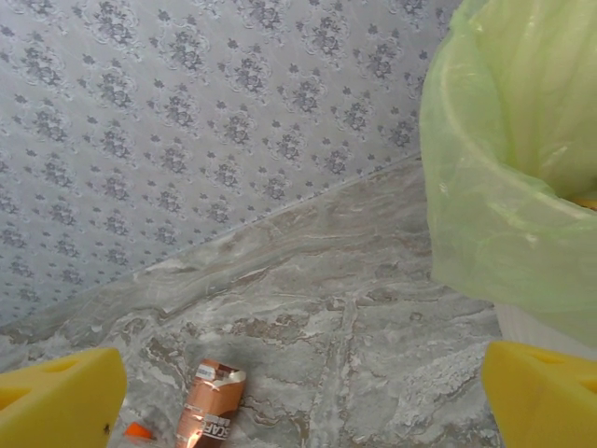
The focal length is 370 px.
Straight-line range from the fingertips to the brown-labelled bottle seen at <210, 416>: 364 mm.
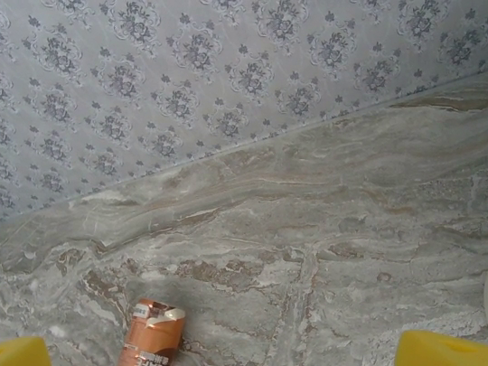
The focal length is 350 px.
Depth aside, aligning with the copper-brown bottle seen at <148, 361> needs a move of 74 mm left and 221 mm down.
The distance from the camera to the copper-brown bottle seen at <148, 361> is 367 mm.
